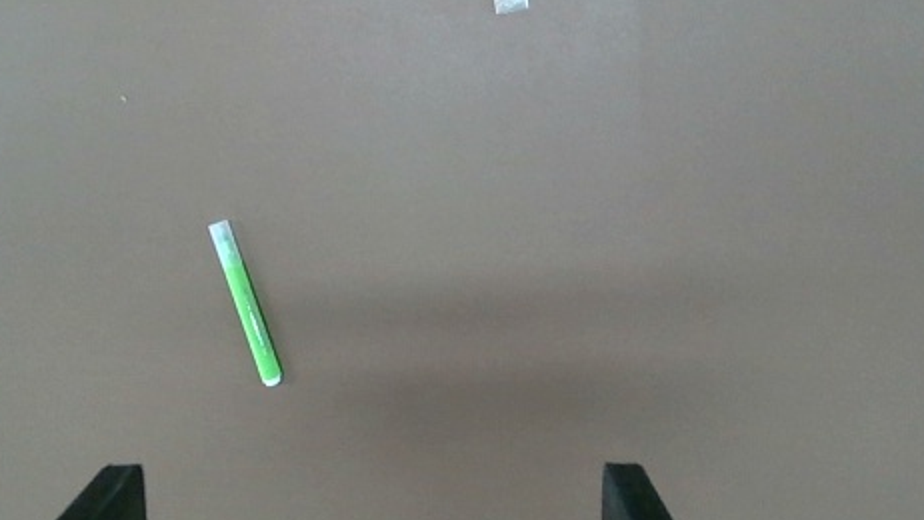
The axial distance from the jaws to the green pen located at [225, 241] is 42.3 cm.
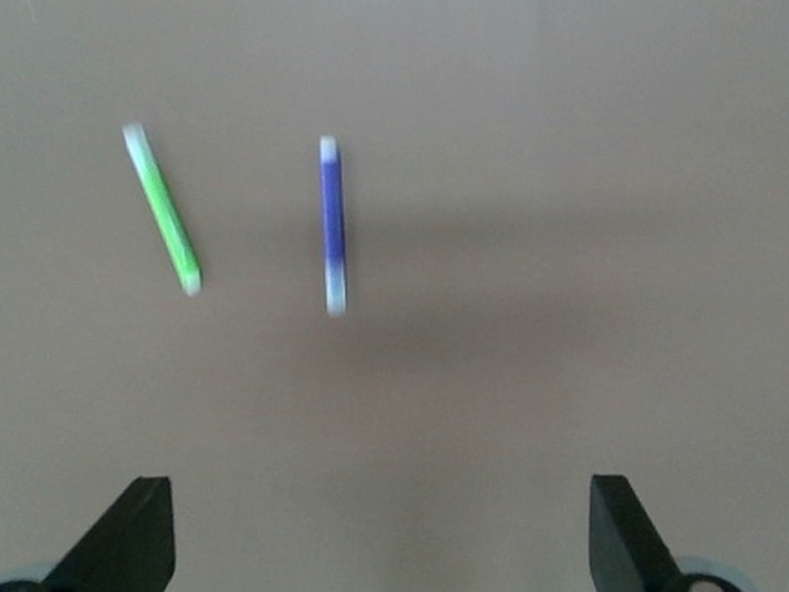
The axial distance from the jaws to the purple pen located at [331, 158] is 39.7 cm.
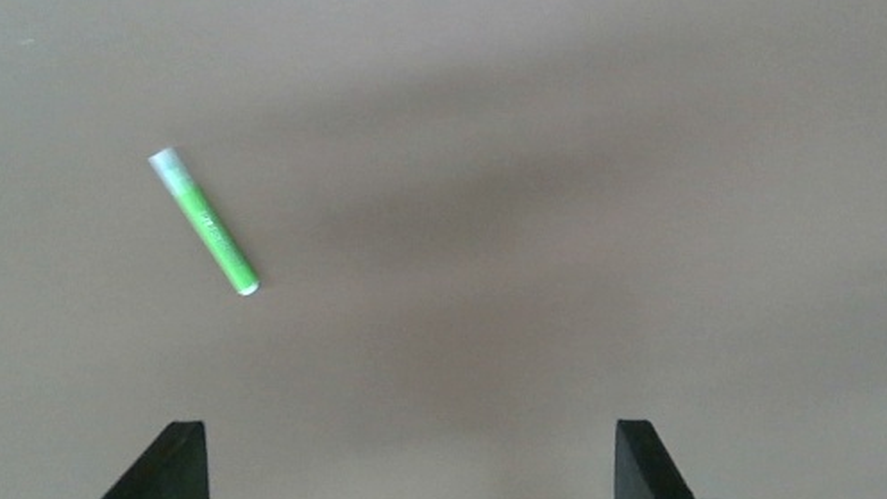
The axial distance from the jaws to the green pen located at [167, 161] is 36.6 cm.
